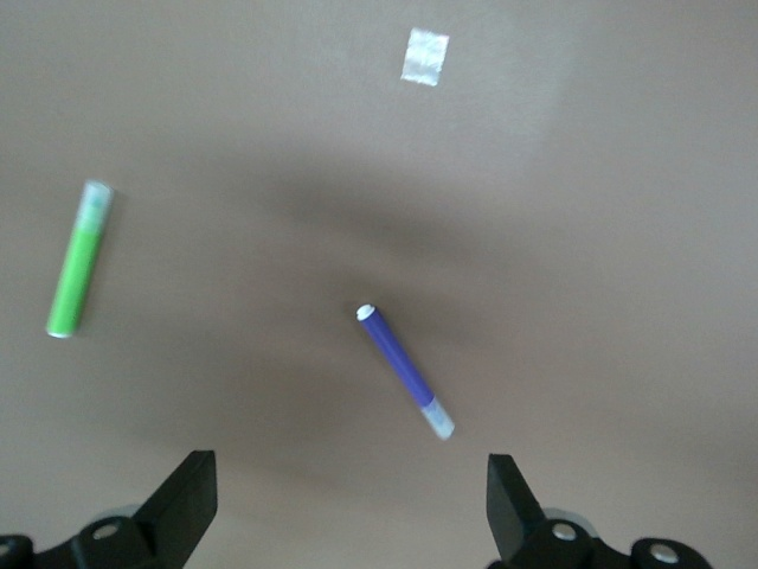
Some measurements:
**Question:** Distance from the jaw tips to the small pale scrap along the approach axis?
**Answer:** The small pale scrap: 146 mm.

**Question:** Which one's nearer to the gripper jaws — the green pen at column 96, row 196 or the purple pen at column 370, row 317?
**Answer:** Closer one's the purple pen.

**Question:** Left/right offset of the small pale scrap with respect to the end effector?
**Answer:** Just about 39 mm to the right.

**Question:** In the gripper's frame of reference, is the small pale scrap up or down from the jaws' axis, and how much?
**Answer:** 205 mm up in the tool frame.

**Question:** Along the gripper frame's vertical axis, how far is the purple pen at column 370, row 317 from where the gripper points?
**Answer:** Move 25 mm up.

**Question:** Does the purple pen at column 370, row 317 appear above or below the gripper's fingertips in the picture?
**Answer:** The purple pen at column 370, row 317 appears above the gripper's fingertips in the picture.

